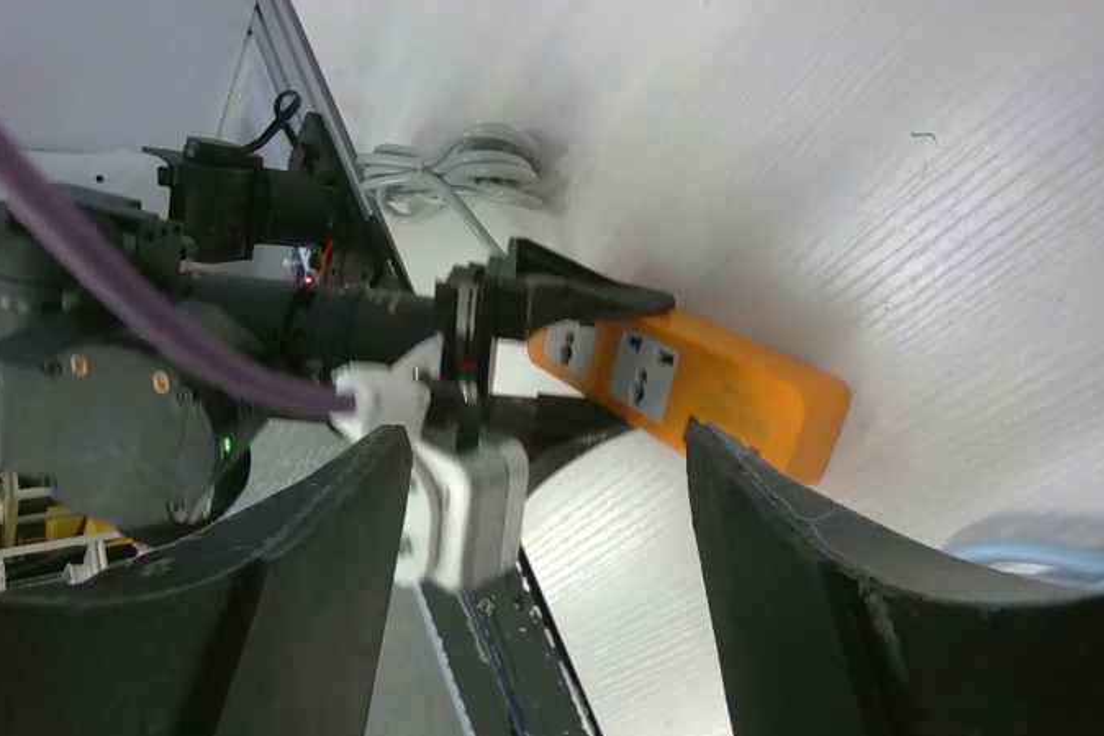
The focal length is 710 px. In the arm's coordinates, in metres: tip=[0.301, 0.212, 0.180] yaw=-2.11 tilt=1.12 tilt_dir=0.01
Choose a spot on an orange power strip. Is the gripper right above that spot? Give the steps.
Orange power strip: at (669, 369)
Where the gripper would land: (883, 397)
Offset right in the image ≈ -0.079 m
Offset up in the image ≈ 0.010 m
Image right, in the arm's axes = (cos(yaw), sin(yaw)) = (cos(-2.11), sin(-2.11)) = (-0.513, -0.858)
Image up, in the arm's axes = (-sin(yaw), cos(yaw)) = (0.858, -0.513)
Move = offset right · image right + offset up · image up = -0.079 · (-0.513, -0.858) + 0.010 · (0.858, -0.513) = (0.049, 0.063) m
Target = tip + move = (0.301, 0.212) + (0.049, 0.063) = (0.350, 0.275) m
Length of the move = √(0.049² + 0.063²) = 0.080 m
Lined up (within 0.02 m)? 0.080 ≥ 0.02, so no
